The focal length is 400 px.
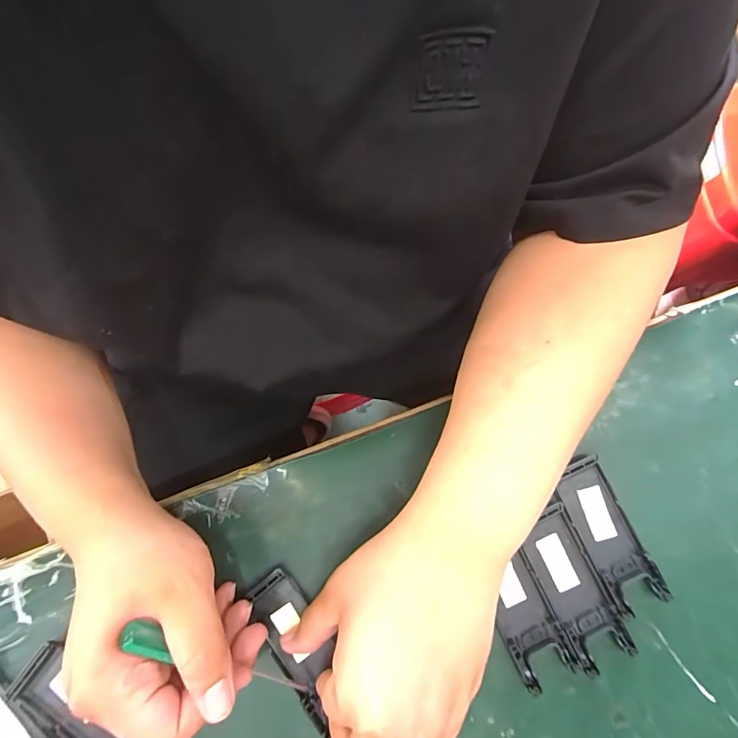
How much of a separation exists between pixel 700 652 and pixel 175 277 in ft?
1.391

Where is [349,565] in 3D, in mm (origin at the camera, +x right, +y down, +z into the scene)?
(-11, 114, 233)

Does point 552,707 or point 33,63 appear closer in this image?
point 33,63

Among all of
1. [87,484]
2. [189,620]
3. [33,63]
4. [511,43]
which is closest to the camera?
[33,63]

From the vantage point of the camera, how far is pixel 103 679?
0.186 meters

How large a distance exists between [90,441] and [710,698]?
443 mm

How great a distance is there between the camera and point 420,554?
209 mm

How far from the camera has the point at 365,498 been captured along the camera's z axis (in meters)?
0.292

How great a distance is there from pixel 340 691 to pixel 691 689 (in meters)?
0.247

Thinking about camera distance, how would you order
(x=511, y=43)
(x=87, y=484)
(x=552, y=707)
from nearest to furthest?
1. (x=511, y=43)
2. (x=87, y=484)
3. (x=552, y=707)

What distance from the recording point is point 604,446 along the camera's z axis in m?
0.294

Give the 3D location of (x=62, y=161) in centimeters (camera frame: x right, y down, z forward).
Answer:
(-13.3, -9.0, 17.5)

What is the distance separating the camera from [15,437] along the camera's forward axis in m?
0.253

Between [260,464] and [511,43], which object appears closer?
[511,43]

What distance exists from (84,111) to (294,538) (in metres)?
0.262

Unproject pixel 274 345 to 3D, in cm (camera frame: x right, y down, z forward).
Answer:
(-7.0, -1.7, 29.9)

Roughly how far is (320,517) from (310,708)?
0.114m

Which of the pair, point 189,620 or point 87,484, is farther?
point 87,484

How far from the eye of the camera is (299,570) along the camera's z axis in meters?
0.278

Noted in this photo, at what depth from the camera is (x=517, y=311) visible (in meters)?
0.265

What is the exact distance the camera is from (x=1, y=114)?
0.509 ft

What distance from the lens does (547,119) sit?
0.670 ft

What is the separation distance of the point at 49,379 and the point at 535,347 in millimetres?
322
